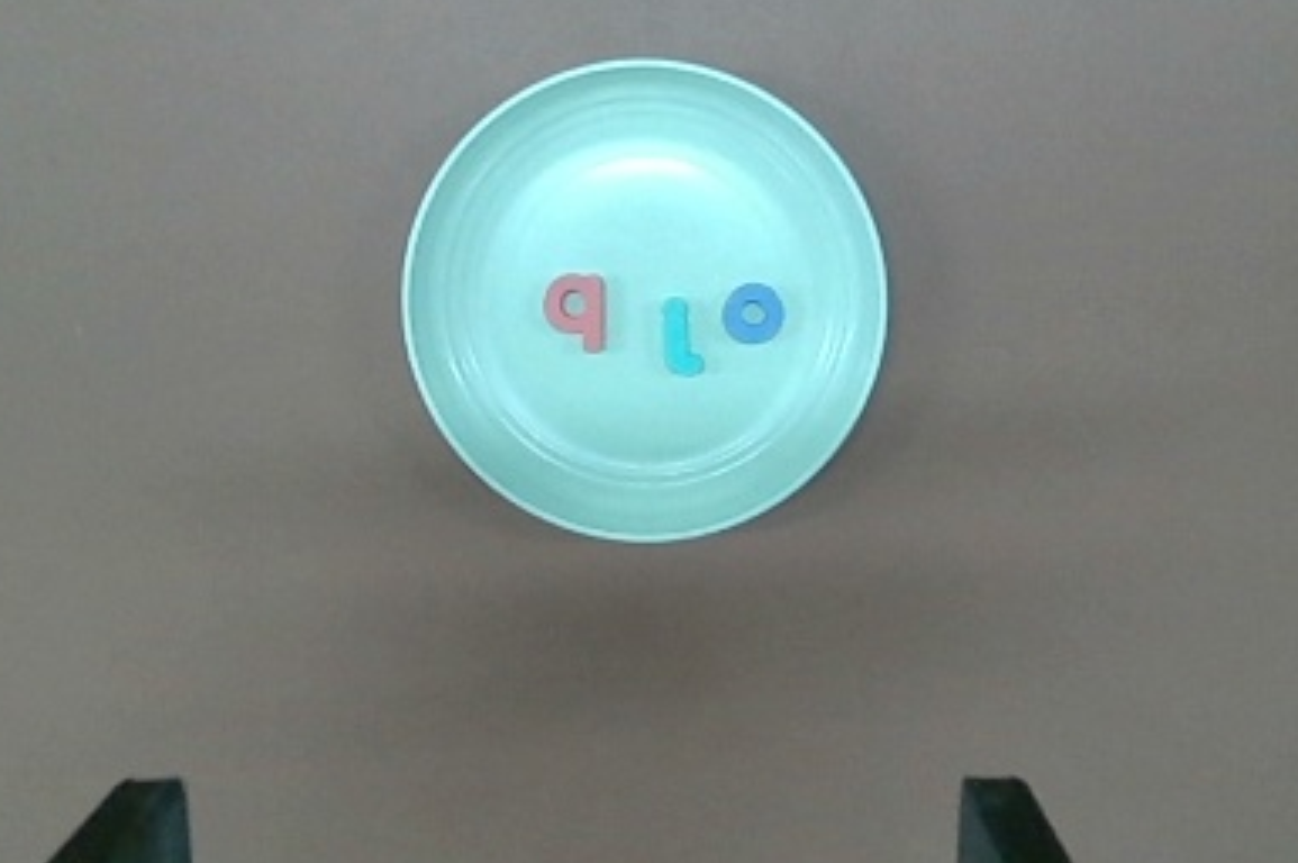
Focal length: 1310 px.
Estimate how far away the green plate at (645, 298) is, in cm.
53.2
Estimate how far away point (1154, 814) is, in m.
0.577
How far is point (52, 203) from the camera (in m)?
0.555
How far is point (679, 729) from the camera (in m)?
0.576
